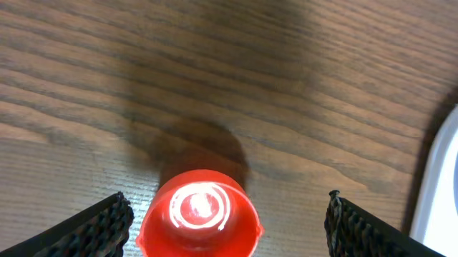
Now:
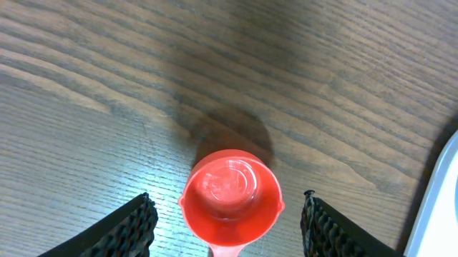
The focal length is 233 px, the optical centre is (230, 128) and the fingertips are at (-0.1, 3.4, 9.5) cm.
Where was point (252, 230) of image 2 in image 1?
out of view
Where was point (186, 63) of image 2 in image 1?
[133, 74]
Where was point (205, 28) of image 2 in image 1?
[152, 31]
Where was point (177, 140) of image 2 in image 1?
[135, 164]
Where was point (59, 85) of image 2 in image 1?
out of view
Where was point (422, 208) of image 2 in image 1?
[420, 204]
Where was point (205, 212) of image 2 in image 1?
[172, 242]
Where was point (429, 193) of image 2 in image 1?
[425, 187]
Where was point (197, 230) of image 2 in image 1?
out of view
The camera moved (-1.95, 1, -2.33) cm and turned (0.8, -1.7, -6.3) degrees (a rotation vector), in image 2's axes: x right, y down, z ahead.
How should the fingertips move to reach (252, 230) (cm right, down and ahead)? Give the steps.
In image 1: out of view, so can't triangulate
Depth ≈ 16.0 cm
Right of the camera = (x - centre x) · depth / focal length = (252 - 230) · 16.0 / 233 = 1.5 cm
Down from the camera = (y - centre y) · depth / focal length = (230 - 128) · 16.0 / 233 = 7.0 cm
From the fingertips = (right, down, depth) - fingertips = (1.5, 7.0, 16.0) - (-0.1, 3.4, 9.5) = (1.6, 3.6, 6.5) cm
Between the fingers? no
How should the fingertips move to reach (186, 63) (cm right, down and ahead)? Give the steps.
In image 1: (133, 74)
Lens distortion: small
Without the rotation = (133, 74) rotated by (-0.8, 1.7, 6.3) degrees = (148, 68)
Parallax in x = 148 - 186 = -38 px
Pixels from centre = 148 - 230 = -82 px
Depth = (focal length · move right - pixels from centre · move ahead) / parallax = (233 · (-1.95) - (-82) · (-2.33)) / (-38) = (-454.35 - 191.06) / (-38) = -645.41 / (-38) = 17.0 cm
Right of the camera = (x - centre x) · depth / focal length = (186 - 230) · 17.0 / 233 = -3.2 cm
Down from the camera = (y - centre y) · depth / focal length = (63 - 128) · 17.0 / 233 = -4.7 cm
From the fingertips = (right, down, depth) - fingertips = (-3.2, -4.7, 17.0) - (-0.1, 3.4, 9.5) = (-3.1, -8.1, 7.5) cm
Between the fingers? no
